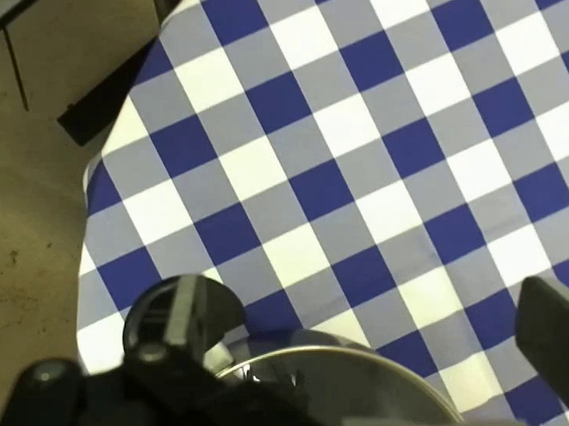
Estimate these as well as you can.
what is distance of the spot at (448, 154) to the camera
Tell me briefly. From the viewpoint of this photo, the spot at (448, 154) is 50 cm away.
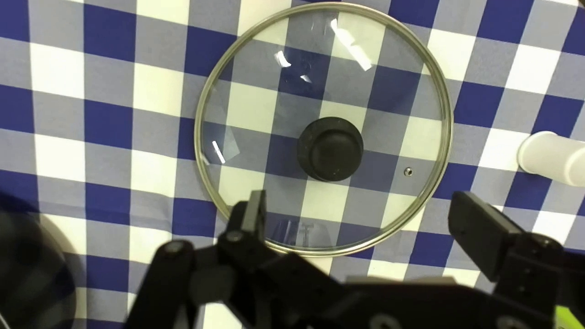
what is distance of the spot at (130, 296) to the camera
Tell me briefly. From the viewpoint of this photo, the spot at (130, 296) is 37 cm away.
